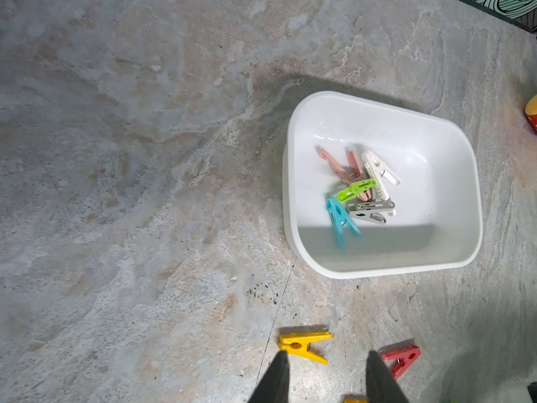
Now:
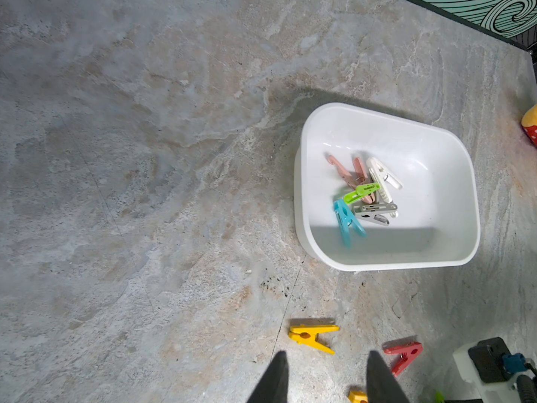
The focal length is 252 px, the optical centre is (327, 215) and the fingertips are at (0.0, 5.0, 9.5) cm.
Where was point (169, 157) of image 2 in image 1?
[140, 154]
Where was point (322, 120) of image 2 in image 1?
[312, 110]
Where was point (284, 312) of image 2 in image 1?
[273, 320]
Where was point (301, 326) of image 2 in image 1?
[292, 335]
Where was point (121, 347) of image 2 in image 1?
[90, 367]
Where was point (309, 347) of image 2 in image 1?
[300, 357]
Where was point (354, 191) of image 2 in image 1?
[348, 188]
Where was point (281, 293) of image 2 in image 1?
[270, 301]
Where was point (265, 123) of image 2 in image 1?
[249, 114]
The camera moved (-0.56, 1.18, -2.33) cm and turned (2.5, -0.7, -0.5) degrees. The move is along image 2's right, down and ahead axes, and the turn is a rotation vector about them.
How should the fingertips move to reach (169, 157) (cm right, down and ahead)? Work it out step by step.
Match in image 1: (140, 154)
Lens distortion: small
With the camera's turn undone = (140, 154) rotated by (-2.5, 0.7, 0.5) degrees = (147, 164)
Parallax in x = 147 - 169 = -22 px
Pixels from centre = 147 - 327 = -180 px
Depth = (focal length · move right - pixels from centre · move ahead) / parallax = (252 · (-0.56) - (-180) · (-2.33)) / (-22) = (-141.12 - 419.4) / (-22) = -560.52 / (-22) = 25.5 cm
Right of the camera ≈ -16.0 cm
Down from the camera ≈ -5.6 cm
From the fingertips = (right, down, depth) - fingertips = (-16.0, -5.6, 25.5) - (0.0, 5.0, 9.5) = (-16.0, -10.6, 16.0) cm
Between the fingers? no
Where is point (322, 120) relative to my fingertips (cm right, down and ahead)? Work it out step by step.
Match in image 1: (312, 110)
Lens distortion: small
With the camera's turn undone = (312, 110) rotated by (-2.5, 0.7, 0.5) degrees = (316, 123)
Parallax in x = 316 - 322 = -6 px, too small to triangulate
Depth by eye ≈ 27.3 cm
Right of the camera ≈ -0.6 cm
Down from the camera ≈ -9.7 cm
From the fingertips = (right, down, depth) - fingertips = (-0.6, -9.7, 27.3) - (0.0, 5.0, 9.5) = (-0.6, -14.7, 17.8) cm
Between the fingers? no
